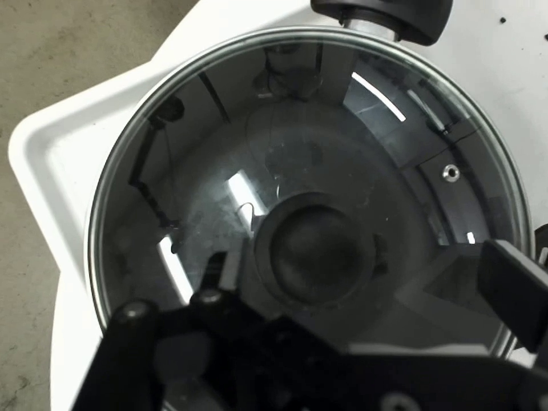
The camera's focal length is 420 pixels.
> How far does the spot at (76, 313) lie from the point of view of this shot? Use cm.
Somewhere near 33.8 centimetres.
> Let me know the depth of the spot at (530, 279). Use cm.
12.7 centimetres, roughly.
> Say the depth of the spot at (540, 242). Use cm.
It's 30.5 centimetres away.
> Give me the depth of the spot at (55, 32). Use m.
About 1.060 metres.
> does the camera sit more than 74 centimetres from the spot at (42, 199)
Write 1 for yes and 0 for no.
0
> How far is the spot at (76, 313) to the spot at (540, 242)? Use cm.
Around 36.1 centimetres, point to point.
